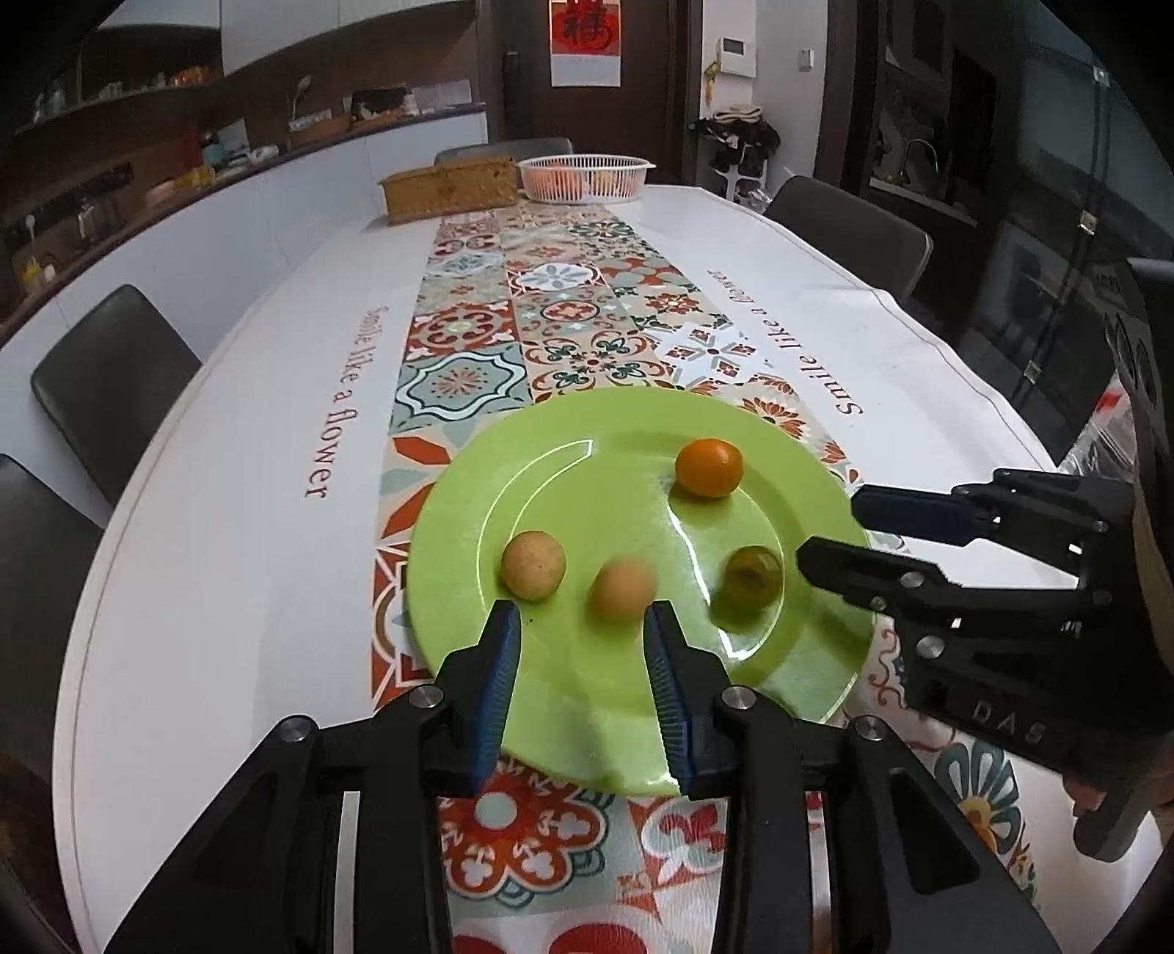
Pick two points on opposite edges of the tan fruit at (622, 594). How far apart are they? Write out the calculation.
Actual size ≈ 2.9 cm
Endpoints: (611, 624), (636, 558)
Size in pixels = √((636 - 611)² + (624 - 558)²) = 71 px
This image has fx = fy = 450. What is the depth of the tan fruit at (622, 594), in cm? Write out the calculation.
Distance = focal length × actual size / size in pixels = 450 × 2.9 / 71 = 18.4 cm
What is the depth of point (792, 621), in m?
0.177
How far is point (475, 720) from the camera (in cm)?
7.7
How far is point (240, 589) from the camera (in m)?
0.197
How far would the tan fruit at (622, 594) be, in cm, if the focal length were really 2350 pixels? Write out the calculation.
Distance = focal length × actual size / size in pixels = 2350 × 2.9 / 71 = 96.0 cm
